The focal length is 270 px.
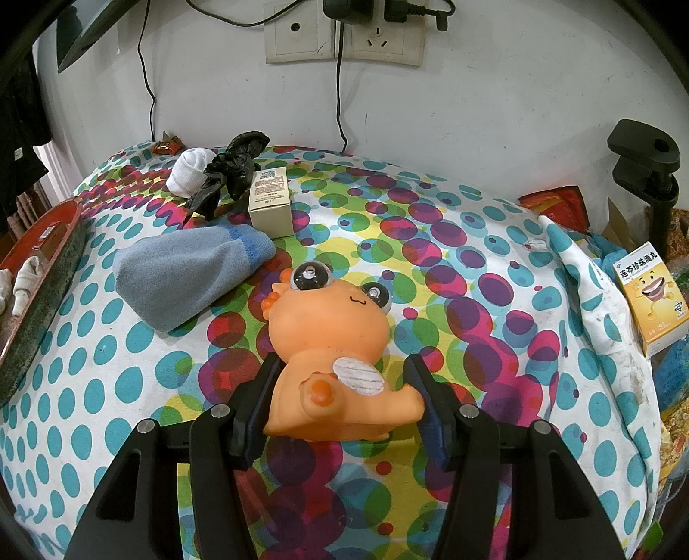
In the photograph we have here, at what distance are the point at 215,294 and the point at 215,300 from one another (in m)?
0.013

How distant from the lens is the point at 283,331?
3.90 inches

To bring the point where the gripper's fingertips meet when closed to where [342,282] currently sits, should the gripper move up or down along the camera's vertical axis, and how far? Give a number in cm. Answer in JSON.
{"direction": "up", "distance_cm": 4.0}

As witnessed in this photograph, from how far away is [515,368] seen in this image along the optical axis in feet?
0.390

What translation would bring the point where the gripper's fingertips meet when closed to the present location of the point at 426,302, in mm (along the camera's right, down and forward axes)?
(47, -31, 20)

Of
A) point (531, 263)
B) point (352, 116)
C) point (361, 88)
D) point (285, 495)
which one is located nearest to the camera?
point (285, 495)

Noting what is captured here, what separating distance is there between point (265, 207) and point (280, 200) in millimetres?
12

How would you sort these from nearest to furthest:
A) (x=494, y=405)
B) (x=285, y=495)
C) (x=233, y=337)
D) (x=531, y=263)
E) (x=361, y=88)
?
1. (x=285, y=495)
2. (x=494, y=405)
3. (x=233, y=337)
4. (x=531, y=263)
5. (x=361, y=88)

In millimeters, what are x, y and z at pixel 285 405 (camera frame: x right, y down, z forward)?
(-18, 35, 75)

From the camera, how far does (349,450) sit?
100 mm

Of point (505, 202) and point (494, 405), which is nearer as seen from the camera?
point (494, 405)

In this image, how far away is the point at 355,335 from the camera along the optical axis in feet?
0.314

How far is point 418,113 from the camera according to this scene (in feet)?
0.687

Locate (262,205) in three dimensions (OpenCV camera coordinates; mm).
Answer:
(-53, -57, 162)

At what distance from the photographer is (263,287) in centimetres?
15.5

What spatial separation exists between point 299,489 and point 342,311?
7.9cm

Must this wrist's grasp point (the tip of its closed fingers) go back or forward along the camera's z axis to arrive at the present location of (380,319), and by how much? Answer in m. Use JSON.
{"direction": "back", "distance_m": 0.024}

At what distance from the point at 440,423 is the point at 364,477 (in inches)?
1.94

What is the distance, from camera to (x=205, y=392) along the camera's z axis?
11.3 cm

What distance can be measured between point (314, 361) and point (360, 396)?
2.0 cm

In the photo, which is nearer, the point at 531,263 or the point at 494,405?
the point at 494,405

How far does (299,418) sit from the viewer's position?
70mm

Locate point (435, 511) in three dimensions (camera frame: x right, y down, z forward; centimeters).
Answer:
(3.9, 9.4, 7.9)

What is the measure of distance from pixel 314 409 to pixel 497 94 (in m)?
0.275

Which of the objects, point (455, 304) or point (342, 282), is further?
point (455, 304)

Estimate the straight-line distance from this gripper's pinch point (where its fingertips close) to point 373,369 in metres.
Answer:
0.044

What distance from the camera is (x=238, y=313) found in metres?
0.143
